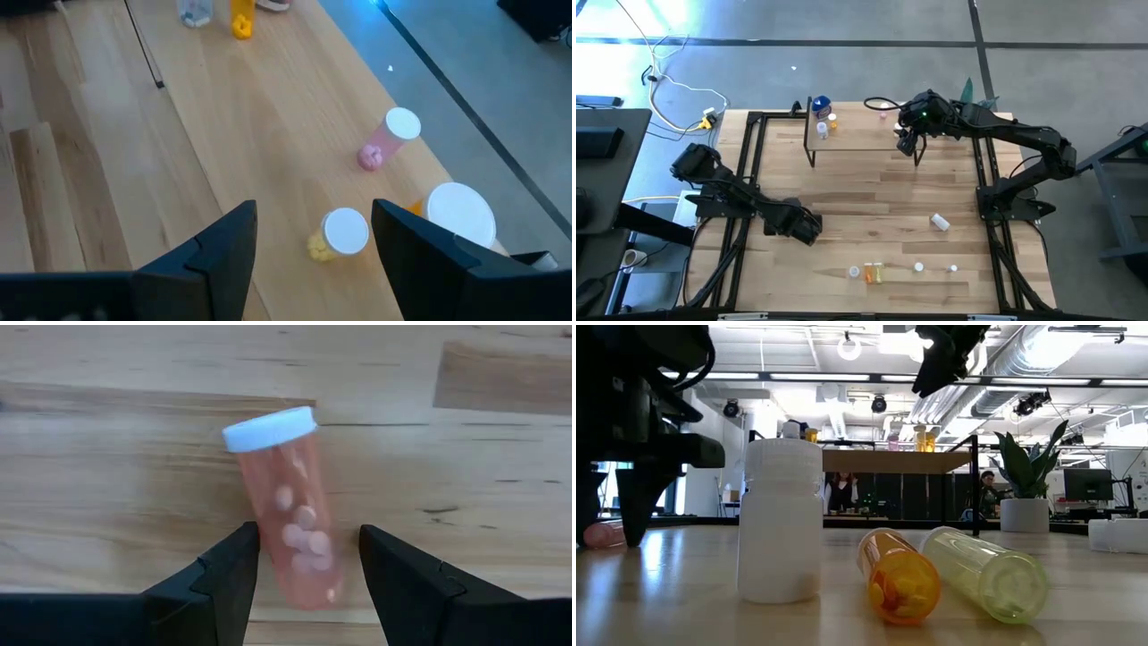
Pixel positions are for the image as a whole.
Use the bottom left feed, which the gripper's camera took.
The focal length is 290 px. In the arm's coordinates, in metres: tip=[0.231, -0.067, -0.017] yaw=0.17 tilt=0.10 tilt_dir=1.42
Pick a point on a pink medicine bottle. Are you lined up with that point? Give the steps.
Pink medicine bottle: pixel (290, 518)
Going straight down, the gripper lands at: (315, 538)
Gap right in the image ≈ -0.009 m
Gap up in the image ≈ 0.010 m
Image right, in the arm's axes = (cos(yaw), sin(yaw)) = (cos(0.17), sin(0.17)) = (0.986, 0.169)
Image up, in the arm's axes = (-sin(yaw), cos(yaw)) = (-0.169, 0.986)
Move = gap right * image right + gap up * image up = -0.009 * (0.986, 0.169) + 0.010 * (-0.169, 0.986) = (-0.011, 0.008) m
New position = tip + move = (0.231, -0.067) + (-0.011, 0.008) = (0.220, -0.059) m
Length of the move = sqrt((-0.011)^2 + 0.008^2) = 0.014 m
Lined up (within 0.02 m)? 0.014 < 0.02, so yes
